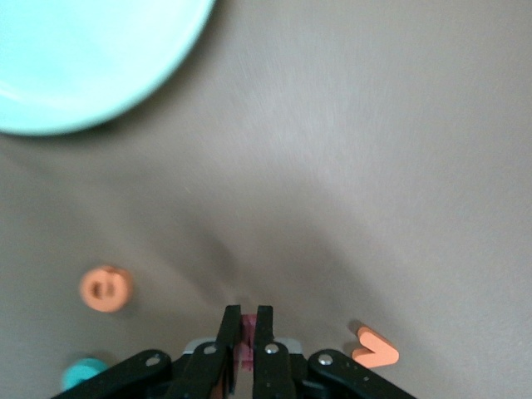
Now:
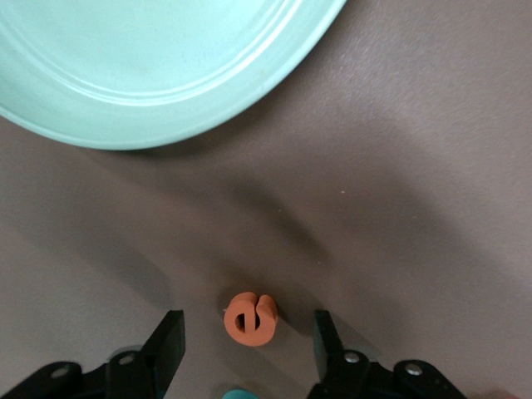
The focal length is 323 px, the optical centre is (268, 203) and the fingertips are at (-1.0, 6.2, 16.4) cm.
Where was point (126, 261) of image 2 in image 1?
out of view
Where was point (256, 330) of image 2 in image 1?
[108, 298]
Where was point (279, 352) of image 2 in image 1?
[126, 321]
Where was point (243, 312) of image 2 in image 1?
[100, 280]
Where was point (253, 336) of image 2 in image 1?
[104, 303]
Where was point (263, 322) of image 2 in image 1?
[115, 291]
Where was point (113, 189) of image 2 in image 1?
out of view
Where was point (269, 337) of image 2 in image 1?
[119, 306]
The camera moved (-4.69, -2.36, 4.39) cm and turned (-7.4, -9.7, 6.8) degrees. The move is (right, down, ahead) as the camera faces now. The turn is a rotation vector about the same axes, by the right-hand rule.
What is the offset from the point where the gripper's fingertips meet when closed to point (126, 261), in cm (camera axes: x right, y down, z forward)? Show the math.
In image 1: out of view, so can't triangulate
Depth by eye ≈ 16.8 cm
Right of the camera = (x - centre x) * depth / focal length = (126 - 268) * 16.8 / 323 = -7.4 cm
Down from the camera = (y - centre y) * depth / focal length = (261 - 203) * 16.8 / 323 = 3.0 cm
From the fingertips = (right, down, depth) - fingertips = (-7.4, 3.0, 16.8) - (-1.0, 6.2, 16.4) = (-6.4, -3.2, 0.4) cm
Is that point where the fingertips would close? no
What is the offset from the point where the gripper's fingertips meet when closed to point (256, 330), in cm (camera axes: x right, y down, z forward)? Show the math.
In image 1: (108, 298)
Lens distortion: small
With the camera's turn undone = (108, 298) rotated by (7.4, 9.7, -6.8) degrees = (184, 263)
Shift in x = 184 - 256 = -72 px
Pixels from centre = 184 - 268 = -84 px
Depth = (focal length * move right - pixels from centre * move ahead) / shift = (323 * (-4.69) - (-84) * 4.39) / (-72) = (-1514.87 - (-368.76)) / (-72) = -1146.11 / (-72) = 15.9 cm
Right of the camera = (x - centre x) * depth / focal length = (256 - 268) * 15.9 / 323 = -0.6 cm
Down from the camera = (y - centre y) * depth / focal length = (330 - 203) * 15.9 / 323 = 6.3 cm
From the fingertips = (right, down, depth) - fingertips = (-0.6, 6.3, 15.9) - (-1.0, 6.2, 16.4) = (0.4, 0.1, -0.5) cm
Is that point where the fingertips would close? yes
